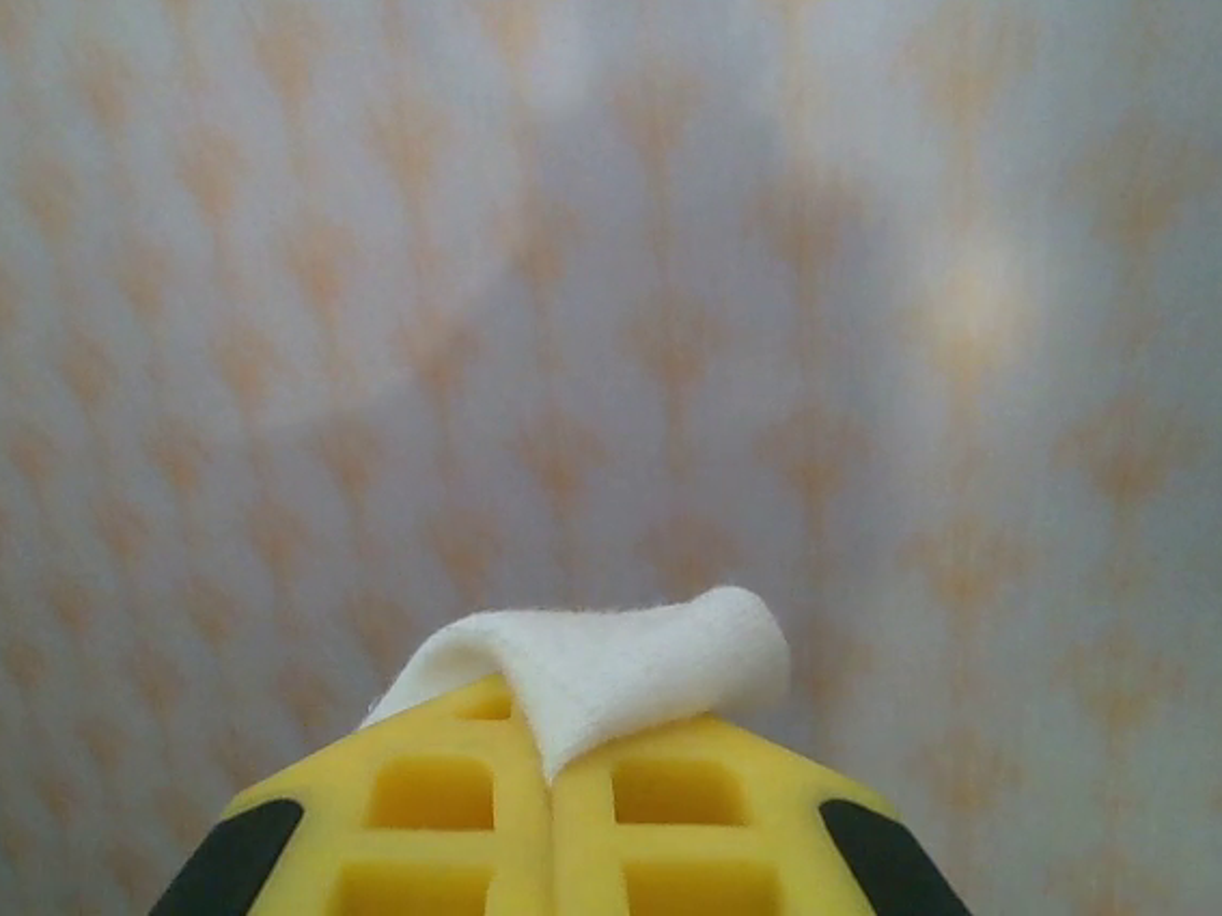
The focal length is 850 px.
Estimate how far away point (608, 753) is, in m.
0.07
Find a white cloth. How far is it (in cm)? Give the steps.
Location: (595, 677)
Edges: (568, 612), (583, 753)
Size in the image = √((583 − 568)² + (753 − 612)²) = 142 px
Physical size ≈ 1.3 cm
Depth = focal length × physical size ÷ size in the image = 850 × 1.3 ÷ 142 = 7.8 cm
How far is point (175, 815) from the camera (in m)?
0.67
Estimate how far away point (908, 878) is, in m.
0.06
